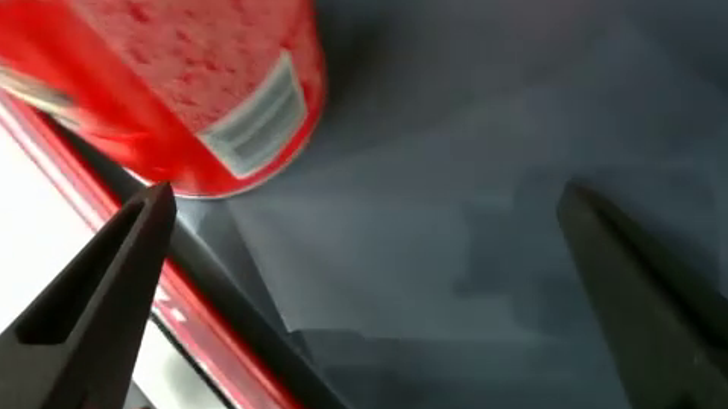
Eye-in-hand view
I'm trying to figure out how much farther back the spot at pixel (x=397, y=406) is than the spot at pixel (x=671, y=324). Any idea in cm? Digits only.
5.1
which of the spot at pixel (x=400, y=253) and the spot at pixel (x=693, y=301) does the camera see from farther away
spot at pixel (x=400, y=253)
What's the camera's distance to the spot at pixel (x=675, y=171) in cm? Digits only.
14.0
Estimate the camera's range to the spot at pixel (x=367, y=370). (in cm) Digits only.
13.4
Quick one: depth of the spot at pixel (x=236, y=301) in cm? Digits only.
14.0
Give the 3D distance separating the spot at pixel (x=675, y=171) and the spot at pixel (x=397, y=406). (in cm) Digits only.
9.9
